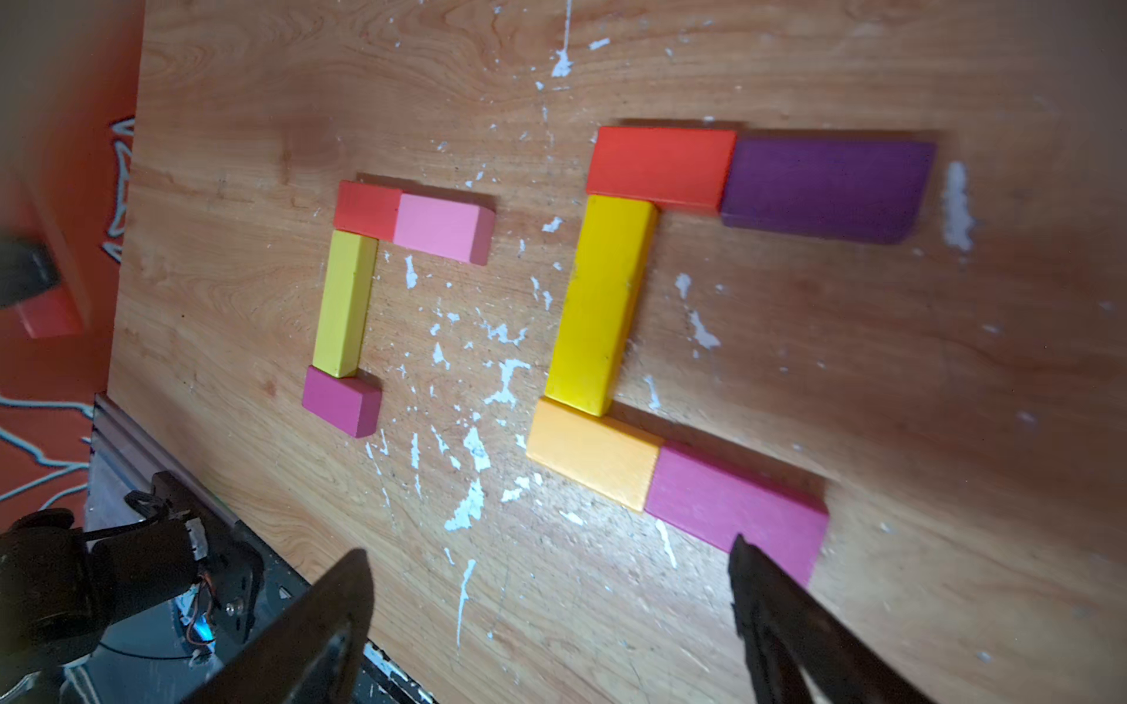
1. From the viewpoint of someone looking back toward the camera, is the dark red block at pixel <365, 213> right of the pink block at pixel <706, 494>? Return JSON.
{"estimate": "yes"}
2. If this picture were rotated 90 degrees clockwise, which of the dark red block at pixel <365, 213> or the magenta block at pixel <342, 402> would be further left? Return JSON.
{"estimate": "the magenta block"}
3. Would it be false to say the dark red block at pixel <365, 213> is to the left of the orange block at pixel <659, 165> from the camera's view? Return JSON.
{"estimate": "no"}
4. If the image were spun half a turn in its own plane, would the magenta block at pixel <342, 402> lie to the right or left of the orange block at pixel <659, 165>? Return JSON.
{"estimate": "right"}
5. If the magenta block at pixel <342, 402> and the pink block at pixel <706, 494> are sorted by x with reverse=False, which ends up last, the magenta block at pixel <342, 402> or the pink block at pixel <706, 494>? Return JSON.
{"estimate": "the pink block"}
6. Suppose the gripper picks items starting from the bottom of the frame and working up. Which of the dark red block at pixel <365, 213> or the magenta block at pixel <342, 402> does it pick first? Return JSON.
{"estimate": "the magenta block"}
